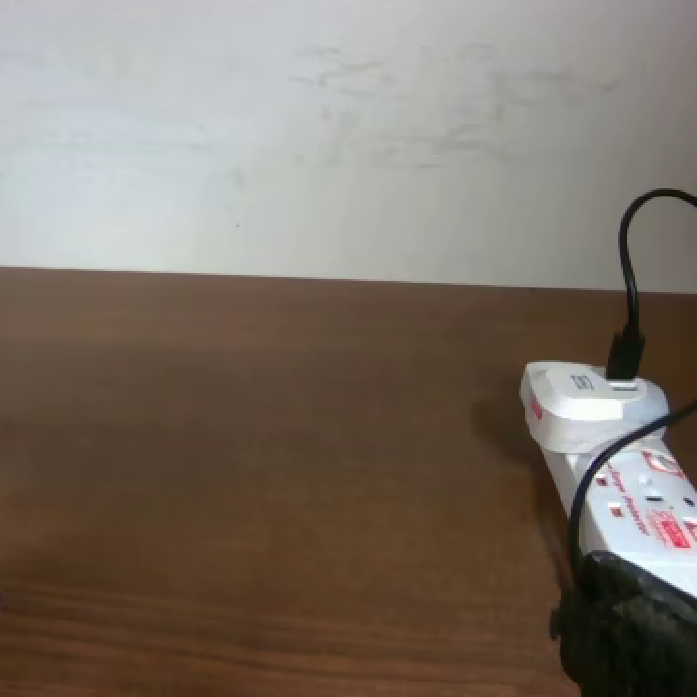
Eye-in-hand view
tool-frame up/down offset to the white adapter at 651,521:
down by 13.1 cm
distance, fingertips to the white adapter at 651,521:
28.0 cm
